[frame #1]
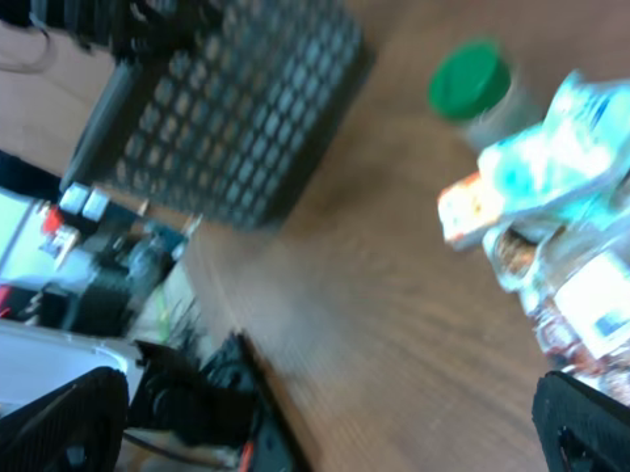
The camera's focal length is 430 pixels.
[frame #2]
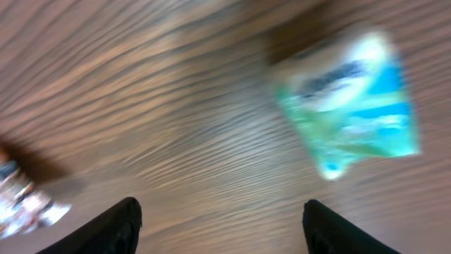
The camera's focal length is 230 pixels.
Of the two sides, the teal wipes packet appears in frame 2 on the right.
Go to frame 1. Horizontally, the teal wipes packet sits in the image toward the right.
